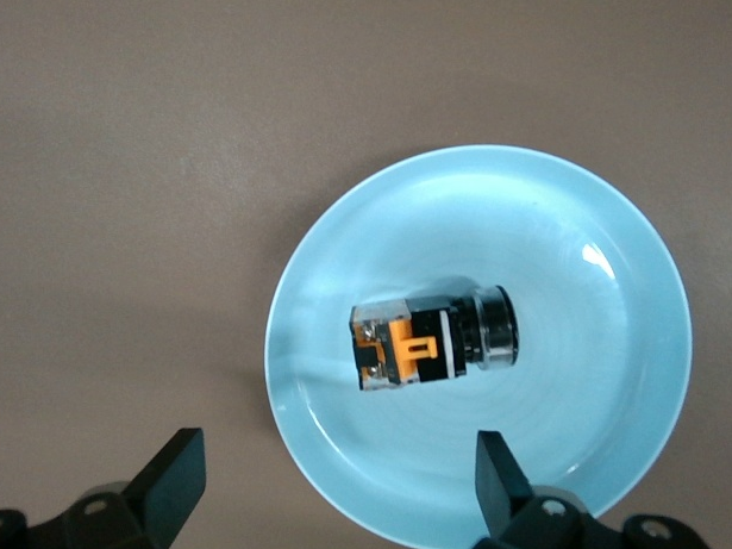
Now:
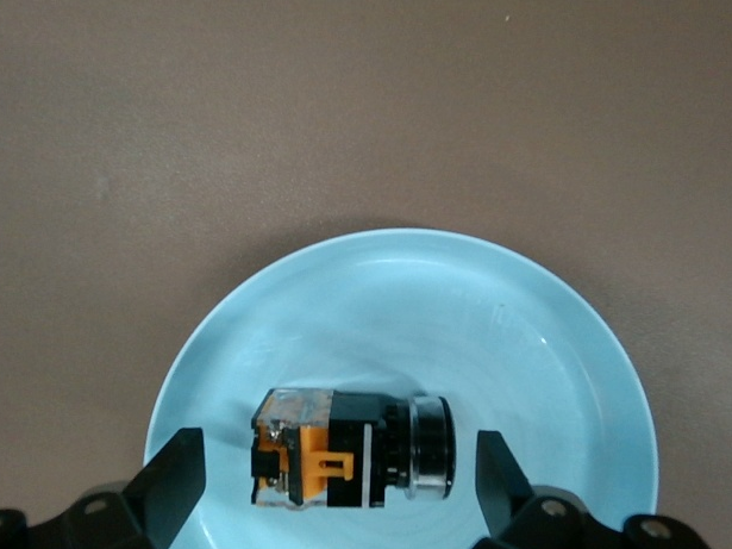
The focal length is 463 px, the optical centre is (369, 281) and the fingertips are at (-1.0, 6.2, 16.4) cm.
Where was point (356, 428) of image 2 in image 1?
[433, 315]
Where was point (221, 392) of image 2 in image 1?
[315, 318]
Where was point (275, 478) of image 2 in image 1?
[375, 367]
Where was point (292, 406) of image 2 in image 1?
[376, 312]
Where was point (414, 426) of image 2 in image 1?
[480, 311]
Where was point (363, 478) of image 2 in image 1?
[446, 353]
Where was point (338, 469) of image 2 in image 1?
[424, 351]
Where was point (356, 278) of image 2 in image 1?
[408, 201]
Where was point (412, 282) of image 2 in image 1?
[456, 196]
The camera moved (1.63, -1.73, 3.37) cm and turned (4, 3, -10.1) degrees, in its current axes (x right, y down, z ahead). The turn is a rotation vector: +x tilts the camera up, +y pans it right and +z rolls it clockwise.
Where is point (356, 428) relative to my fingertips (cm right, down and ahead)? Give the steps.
Match in image 1: (433, 315)
Lens distortion: small
Corrected for the turn = (433, 315) rotated by (-4, -3, 10.1) degrees = (399, 356)
Disparity in y = 356 - 428 = -72 px
Pixels from centre = 356 - 281 = 75 px
Depth = (focal length × move down - pixels from centre × move ahead) / disparity = (463 × (-1.73) - 75 × 3.37) / (-72) = (-800.99 - 252.75) / (-72) = -1053.74 / (-72) = 14.6 cm
Right of the camera = (x - centre x) × depth / focal length = (356 - 369) × 14.6 / 463 = -0.4 cm
Down from the camera = (y - centre y) × depth / focal length = (428 - 281) × 14.6 / 463 = 4.6 cm
From the fingertips = (right, down, depth) - fingertips = (-0.4, 4.6, 14.6) - (-1.0, 6.2, 16.4) = (0.6, -1.6, -1.8) cm
Would the fingertips close on that exact spot? maybe
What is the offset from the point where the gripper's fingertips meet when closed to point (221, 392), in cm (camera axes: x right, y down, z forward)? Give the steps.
Match in image 1: (315, 318)
Lens distortion: small
Corrected for the turn = (315, 318) rotated by (-4, -3, 10.1) degrees = (281, 339)
Disparity in x = 281 - 221 = 60 px
Pixels from centre = 281 - 369 = -88 px
Depth = (focal length × move right - pixels from centre × move ahead) / disparity = (463 × 1.63 - (-88) × 3.37) / 60 = (754.69 - (-296.56)) / 60 = 1051.25 / 60 = 17.5 cm
Right of the camera = (x - centre x) × depth / focal length = (221 - 369) × 17.5 / 463 = -5.6 cm
Down from the camera = (y - centre y) × depth / focal length = (392 - 281) × 17.5 / 463 = 4.2 cm
From the fingertips = (right, down, depth) - fingertips = (-5.6, 4.2, 17.5) - (-1.0, 6.2, 16.4) = (-4.6, -2.0, 1.1) cm
Would the fingertips close on that exact spot? no
